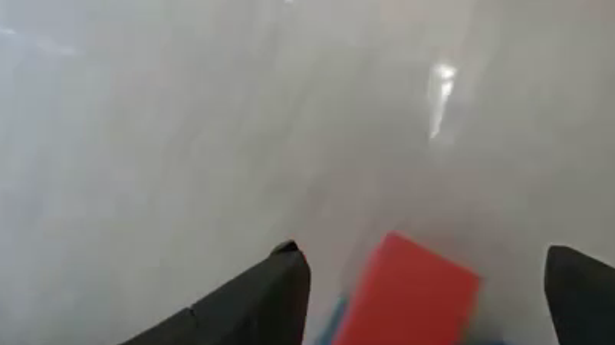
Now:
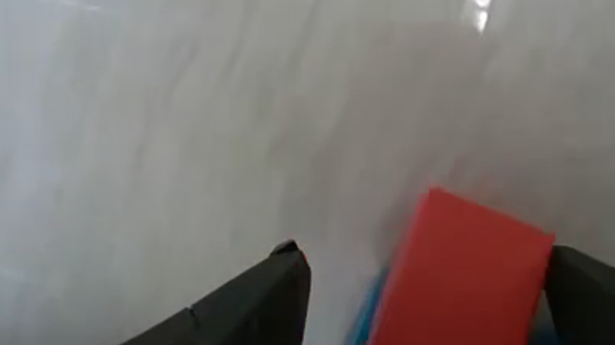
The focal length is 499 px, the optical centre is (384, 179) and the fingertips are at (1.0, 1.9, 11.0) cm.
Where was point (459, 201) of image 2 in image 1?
[413, 245]
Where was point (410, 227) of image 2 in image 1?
[371, 264]
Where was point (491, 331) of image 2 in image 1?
[426, 343]
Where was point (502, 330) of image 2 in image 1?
out of view
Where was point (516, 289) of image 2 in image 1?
[453, 316]
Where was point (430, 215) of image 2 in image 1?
[390, 252]
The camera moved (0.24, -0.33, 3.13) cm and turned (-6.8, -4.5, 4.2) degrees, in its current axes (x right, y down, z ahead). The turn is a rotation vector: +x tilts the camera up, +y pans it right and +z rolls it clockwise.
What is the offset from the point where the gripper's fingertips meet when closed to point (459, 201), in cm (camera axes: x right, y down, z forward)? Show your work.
In image 1: (413, 245)
Lens distortion: small
Corrected for the turn = (413, 245) rotated by (6.8, 4.5, -4.2) degrees = (455, 182)
Parallax in y = 182 - 201 = -19 px
Pixels from centre = 182 - 179 = 3 px
Depth = (focal length × move down - pixels from centre × move ahead) / parallax = (499 × (-0.33) - 3 × 3.13) / (-19) = (-164.67 - 9.39) / (-19) = -174.06 / (-19) = 9.2 cm
Right of the camera = (x - centre x) × depth / focal length = (459 - 384) × 9.2 / 499 = 1.4 cm
Down from the camera = (y - centre y) × depth / focal length = (201 - 179) × 9.2 / 499 = 0.4 cm
From the fingertips = (right, down, depth) - fingertips = (1.4, 0.4, 9.2) - (1.0, 1.9, 11.0) = (0.4, -1.5, -1.8) cm
Would the fingertips close on that exact spot? no
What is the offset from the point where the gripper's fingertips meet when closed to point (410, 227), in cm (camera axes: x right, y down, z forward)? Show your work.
In image 1: (371, 264)
Lens distortion: small
Corrected for the turn = (371, 264) rotated by (6.8, 4.5, -4.2) degrees = (414, 203)
Parallax in y = 203 - 227 = -24 px
Pixels from centre = 203 - 179 = 24 px
Depth = (focal length × move down - pixels from centre × move ahead) / parallax = (499 × (-0.33) - 24 × 3.13) / (-24) = (-164.67 - 75.12) / (-24) = -239.79 / (-24) = 10.0 cm
Right of the camera = (x - centre x) × depth / focal length = (410 - 384) × 10.0 / 499 = 0.5 cm
Down from the camera = (y - centre y) × depth / focal length = (227 - 179) × 10.0 / 499 = 1.0 cm
From the fingertips = (right, down, depth) - fingertips = (0.5, 1.0, 10.0) - (1.0, 1.9, 11.0) = (-0.5, -0.9, -1.0) cm
Would the fingertips close on that exact spot? maybe
